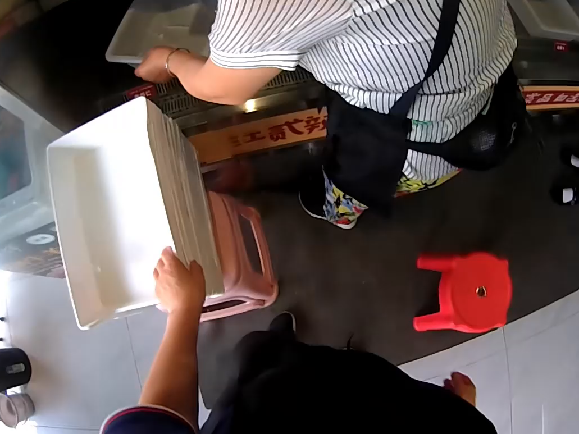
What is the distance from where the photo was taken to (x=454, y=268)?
3.561 ft

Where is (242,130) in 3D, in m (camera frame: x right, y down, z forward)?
(-0.128, -0.237, 0.922)

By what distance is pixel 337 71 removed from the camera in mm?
395

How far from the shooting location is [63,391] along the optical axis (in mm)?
1357

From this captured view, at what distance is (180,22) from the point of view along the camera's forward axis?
797mm

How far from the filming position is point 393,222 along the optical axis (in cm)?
131.8

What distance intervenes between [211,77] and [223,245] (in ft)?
1.721

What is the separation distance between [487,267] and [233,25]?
1.142 m

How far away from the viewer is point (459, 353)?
4.240 feet

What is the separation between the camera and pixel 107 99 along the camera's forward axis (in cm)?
82.1

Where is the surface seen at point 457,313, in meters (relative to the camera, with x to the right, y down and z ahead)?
(0.590, 0.326, 1.068)

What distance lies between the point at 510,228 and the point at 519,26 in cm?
104.3

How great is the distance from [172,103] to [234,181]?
45.8 centimetres

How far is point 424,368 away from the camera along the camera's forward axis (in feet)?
4.175

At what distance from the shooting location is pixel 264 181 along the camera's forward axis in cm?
158.9

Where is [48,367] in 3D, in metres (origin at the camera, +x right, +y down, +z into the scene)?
(-1.282, 0.795, 1.386)

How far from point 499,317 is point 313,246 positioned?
797mm
